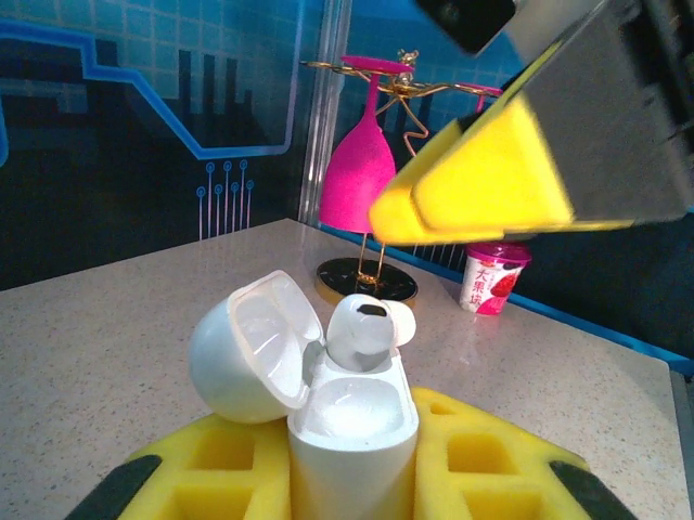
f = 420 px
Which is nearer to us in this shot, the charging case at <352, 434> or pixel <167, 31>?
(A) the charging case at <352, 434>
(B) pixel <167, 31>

(A)

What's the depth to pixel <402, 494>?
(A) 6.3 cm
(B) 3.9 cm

(A)

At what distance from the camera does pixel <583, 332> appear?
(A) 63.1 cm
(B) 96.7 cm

(A)

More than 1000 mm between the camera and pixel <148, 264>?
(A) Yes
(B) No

(B)

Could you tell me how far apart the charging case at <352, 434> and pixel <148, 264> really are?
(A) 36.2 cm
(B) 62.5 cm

(B)

